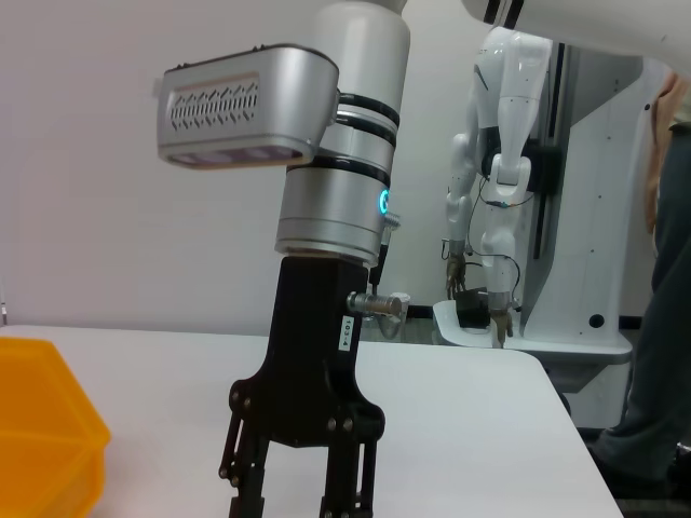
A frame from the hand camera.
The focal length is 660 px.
[INFO] sensor-to-point at (216, 174) distance: 69.7 centimetres
[INFO] sensor-to-point at (525, 376) distance: 64.5 centimetres
[INFO] the point at (154, 222) to the point at (201, 358) dist: 16.0 centimetres
[INFO] closer one (the point at (522, 51), the point at (154, 222)): the point at (154, 222)
[INFO] lens-to-point at (80, 337) distance: 70.8 centimetres
[INFO] measured depth of the point at (274, 395): 32.1 centimetres
